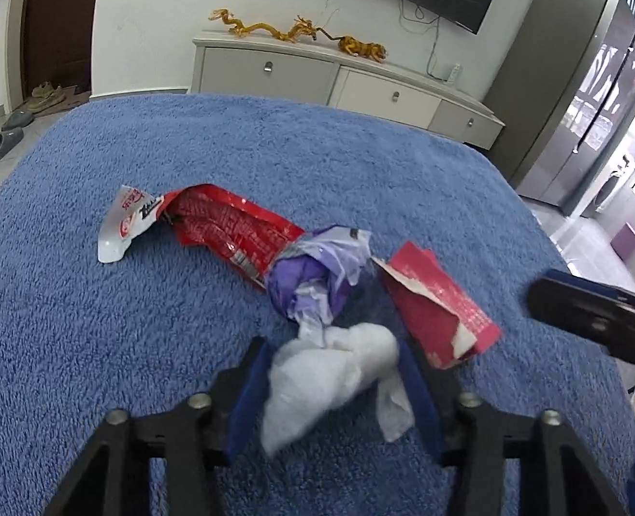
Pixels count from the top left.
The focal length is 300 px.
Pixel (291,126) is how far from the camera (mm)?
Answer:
271 mm.
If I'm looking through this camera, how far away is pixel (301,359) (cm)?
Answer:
9.7 cm.
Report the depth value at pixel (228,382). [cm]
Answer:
8.3 cm.
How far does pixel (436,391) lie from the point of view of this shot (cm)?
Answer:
7.6 cm.
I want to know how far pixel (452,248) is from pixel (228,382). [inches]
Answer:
7.4 in.
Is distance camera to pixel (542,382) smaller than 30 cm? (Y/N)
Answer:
Y.
